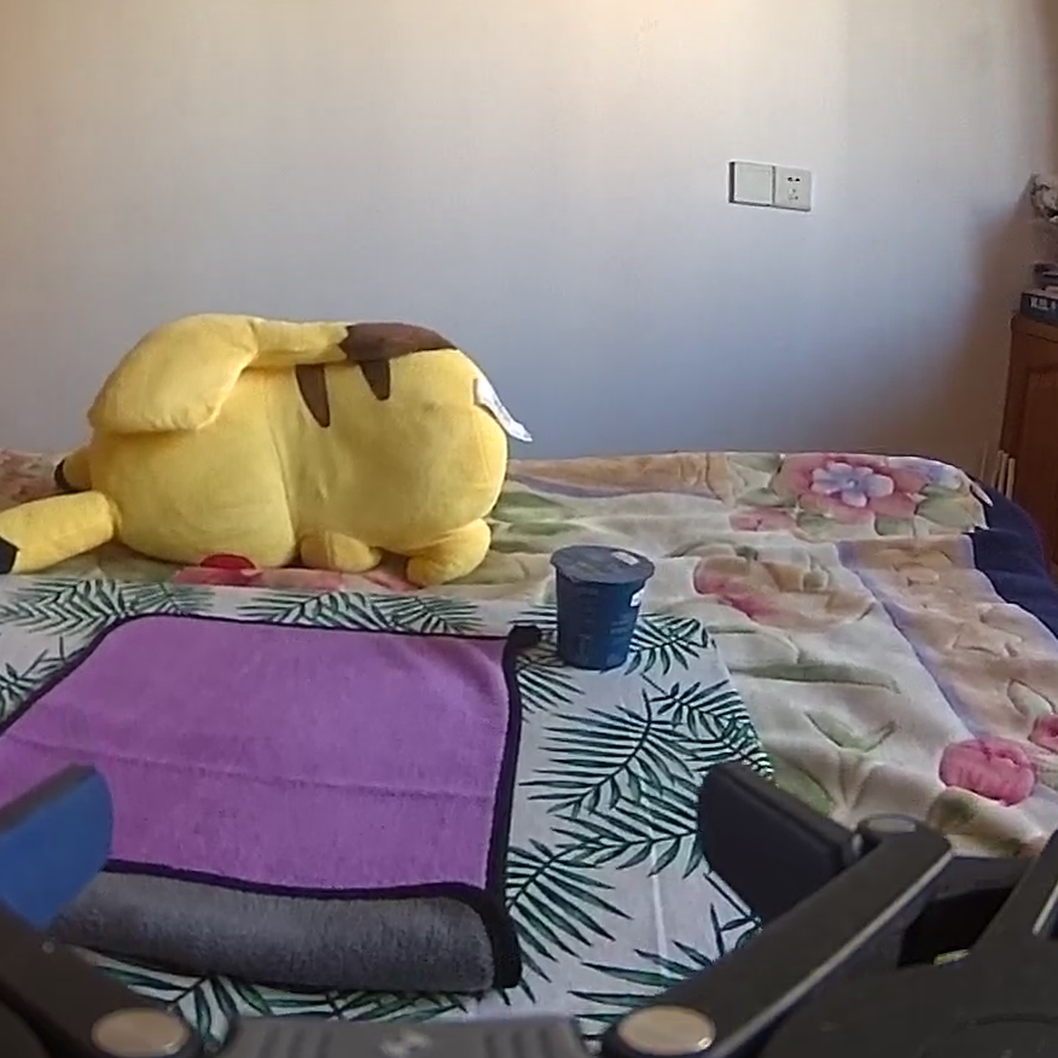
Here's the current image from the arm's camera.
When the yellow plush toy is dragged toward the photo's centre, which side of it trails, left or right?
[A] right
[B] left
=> B
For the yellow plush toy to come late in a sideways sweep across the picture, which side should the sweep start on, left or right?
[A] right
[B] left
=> A
